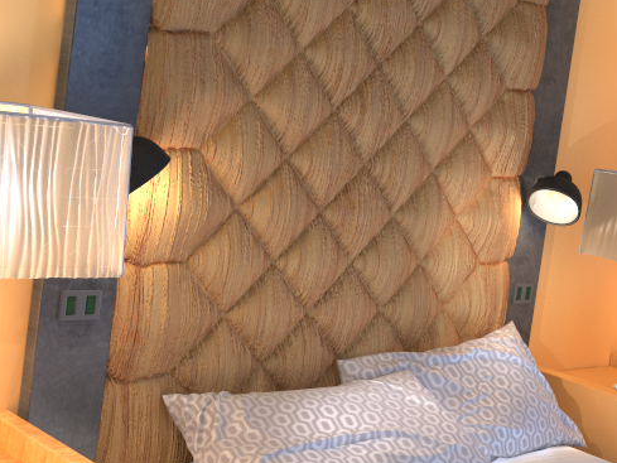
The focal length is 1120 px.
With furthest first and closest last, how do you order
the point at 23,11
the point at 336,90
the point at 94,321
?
the point at 336,90
the point at 94,321
the point at 23,11

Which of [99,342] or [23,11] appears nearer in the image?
[23,11]

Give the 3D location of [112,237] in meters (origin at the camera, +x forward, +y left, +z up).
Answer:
(2.20, 0.37, -0.01)

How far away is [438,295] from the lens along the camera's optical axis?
11.8ft

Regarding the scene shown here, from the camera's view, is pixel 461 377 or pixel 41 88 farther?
pixel 461 377

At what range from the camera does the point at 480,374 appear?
347 cm

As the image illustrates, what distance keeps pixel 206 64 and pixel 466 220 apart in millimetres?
1149

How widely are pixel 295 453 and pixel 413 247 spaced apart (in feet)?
3.06

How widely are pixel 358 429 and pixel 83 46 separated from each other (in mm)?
1191

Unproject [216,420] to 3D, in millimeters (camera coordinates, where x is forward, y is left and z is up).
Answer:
(2854, 227, -472)

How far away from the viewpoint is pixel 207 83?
2842mm

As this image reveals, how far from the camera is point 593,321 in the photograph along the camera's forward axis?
4.31 m

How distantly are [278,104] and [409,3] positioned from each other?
1.86 ft

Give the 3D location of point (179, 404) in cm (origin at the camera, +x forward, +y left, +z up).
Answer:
(292, 32, -44)

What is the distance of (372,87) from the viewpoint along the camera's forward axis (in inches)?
127

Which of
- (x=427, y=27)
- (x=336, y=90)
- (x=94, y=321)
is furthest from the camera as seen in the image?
(x=427, y=27)

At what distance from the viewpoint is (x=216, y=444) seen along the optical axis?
280 centimetres

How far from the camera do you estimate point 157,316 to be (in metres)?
2.88

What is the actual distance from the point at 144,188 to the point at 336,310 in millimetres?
751

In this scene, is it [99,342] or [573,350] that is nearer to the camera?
[99,342]

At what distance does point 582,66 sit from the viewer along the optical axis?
13.1ft

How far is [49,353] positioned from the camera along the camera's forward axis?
276cm

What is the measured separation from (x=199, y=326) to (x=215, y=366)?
5.0 inches
